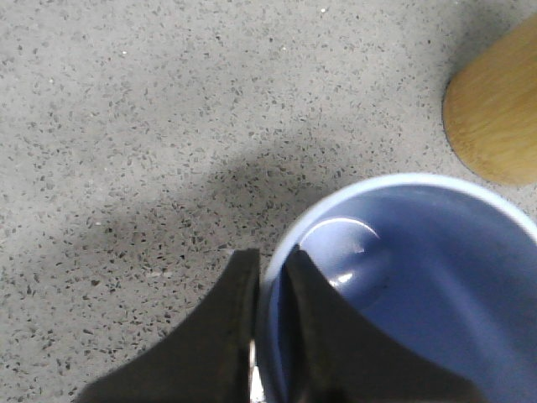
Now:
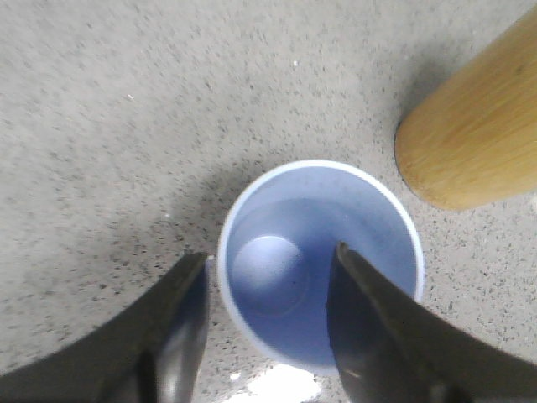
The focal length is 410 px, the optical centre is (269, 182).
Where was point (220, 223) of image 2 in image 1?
[234, 205]
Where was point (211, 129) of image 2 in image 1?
[221, 92]
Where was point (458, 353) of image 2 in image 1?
on the gripper
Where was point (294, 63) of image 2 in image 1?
[322, 10]
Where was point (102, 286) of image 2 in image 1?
[94, 283]
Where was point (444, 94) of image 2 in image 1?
[519, 39]
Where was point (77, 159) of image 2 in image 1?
[61, 129]
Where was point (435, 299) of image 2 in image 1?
hidden
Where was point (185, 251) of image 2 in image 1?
[194, 239]
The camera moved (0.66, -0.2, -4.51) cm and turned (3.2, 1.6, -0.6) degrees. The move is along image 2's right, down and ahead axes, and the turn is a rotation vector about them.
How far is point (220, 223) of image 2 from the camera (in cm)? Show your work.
In image 1: (234, 205)
Lens distortion: small
Without the rotation = (234, 205) rotated by (-3.2, -1.6, 0.6) degrees = (222, 228)
Disparity in y = 228 - 223 = 5 px, too small to triangulate
Depth by eye ≈ 25.3 cm
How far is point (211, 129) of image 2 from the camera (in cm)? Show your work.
In image 1: (221, 92)
Lens distortion: small
Without the rotation = (221, 92) rotated by (-3.2, -1.6, 0.6) degrees = (211, 115)
Disparity in y = 115 - 129 = -14 px
Pixels from centre = 115 - 182 = -67 px
Depth = (focal length · move down - pixels from centre · move ahead) / disparity = (410 · (-0.2) - (-67) · (-4.51)) / (-14) = (-82 - 302.17) / (-14) = -384.17 / (-14) = 27.4 cm
